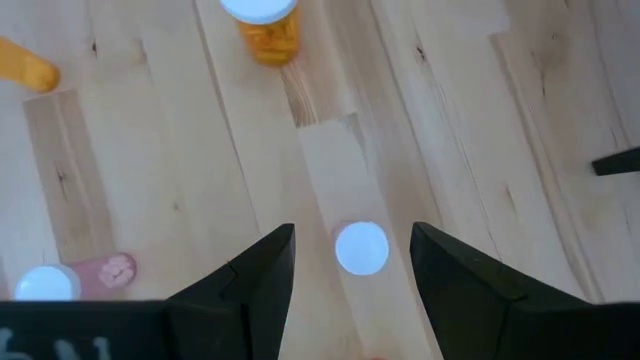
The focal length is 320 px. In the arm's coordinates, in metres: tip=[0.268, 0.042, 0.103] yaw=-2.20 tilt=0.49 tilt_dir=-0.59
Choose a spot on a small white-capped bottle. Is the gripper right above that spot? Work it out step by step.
Small white-capped bottle: at (361, 248)
Where the gripper would land: (348, 235)
Error right in the image ≈ 0.008 m
Error up in the image ≈ -0.007 m
Image right, in the arm's axes = (cos(yaw), sin(yaw)) = (cos(-2.20), sin(-2.20)) = (-0.589, -0.808)
Image up, in the arm's axes = (-sin(yaw), cos(yaw)) = (0.808, -0.589)
Move = error right · image right + error up · image up = 0.008 · (-0.589, -0.808) + (-0.007) · (0.808, -0.589) = (-0.010, -0.002) m
New position = tip + move = (0.268, 0.042) + (-0.010, -0.002) = (0.258, 0.040) m
Distance to move = √((-0.010)² + (-0.002)²) = 0.010 m
Lined up (within 0.02 m)? 0.010 < 0.02, so yes
